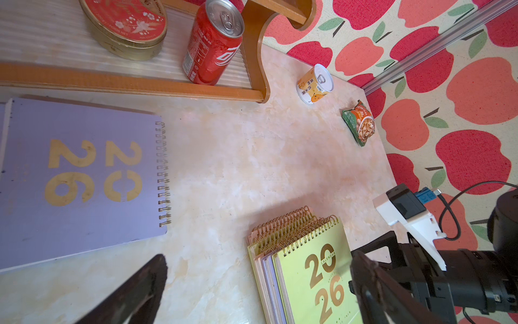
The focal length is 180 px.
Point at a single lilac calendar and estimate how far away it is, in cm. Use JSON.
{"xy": [81, 173], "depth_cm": 19.1}
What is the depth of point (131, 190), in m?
0.212
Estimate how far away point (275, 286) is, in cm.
22.7
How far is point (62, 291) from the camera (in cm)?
17.0
